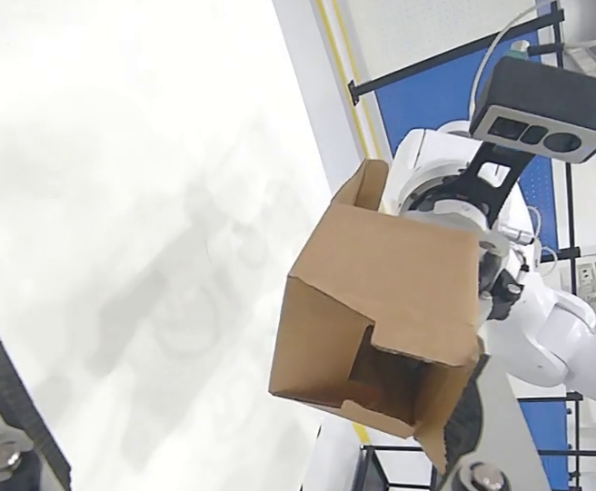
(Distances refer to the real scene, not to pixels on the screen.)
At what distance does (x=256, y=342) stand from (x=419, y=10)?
286.9cm

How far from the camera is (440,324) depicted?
172mm

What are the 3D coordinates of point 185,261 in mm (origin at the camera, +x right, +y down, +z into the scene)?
(-92, 13, 357)

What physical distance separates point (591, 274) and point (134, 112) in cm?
628.5

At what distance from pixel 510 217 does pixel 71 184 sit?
0.327 meters

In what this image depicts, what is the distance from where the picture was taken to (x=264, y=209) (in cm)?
50.0

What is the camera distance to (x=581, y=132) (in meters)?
0.243

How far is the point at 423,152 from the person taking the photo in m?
0.408

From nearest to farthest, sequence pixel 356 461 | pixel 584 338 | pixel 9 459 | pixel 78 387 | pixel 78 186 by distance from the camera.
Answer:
pixel 9 459
pixel 78 387
pixel 78 186
pixel 584 338
pixel 356 461

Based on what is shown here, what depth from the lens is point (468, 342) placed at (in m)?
0.167

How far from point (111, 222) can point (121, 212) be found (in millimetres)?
13

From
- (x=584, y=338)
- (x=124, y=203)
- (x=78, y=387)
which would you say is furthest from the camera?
(x=584, y=338)

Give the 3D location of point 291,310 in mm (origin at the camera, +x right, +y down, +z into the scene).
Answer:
(-3, 30, 200)

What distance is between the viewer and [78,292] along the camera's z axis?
0.830 feet

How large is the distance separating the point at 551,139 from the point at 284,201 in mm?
334

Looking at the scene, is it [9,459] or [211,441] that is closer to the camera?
[9,459]

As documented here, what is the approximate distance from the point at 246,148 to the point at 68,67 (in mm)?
218

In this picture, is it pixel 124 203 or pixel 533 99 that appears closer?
pixel 533 99

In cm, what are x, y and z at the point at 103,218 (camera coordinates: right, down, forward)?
(-12.9, -1.9, 28.6)

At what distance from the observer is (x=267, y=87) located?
55.9 cm

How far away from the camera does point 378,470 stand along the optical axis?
7.440 feet

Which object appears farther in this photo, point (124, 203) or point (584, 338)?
point (584, 338)

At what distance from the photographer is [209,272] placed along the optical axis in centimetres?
38.3
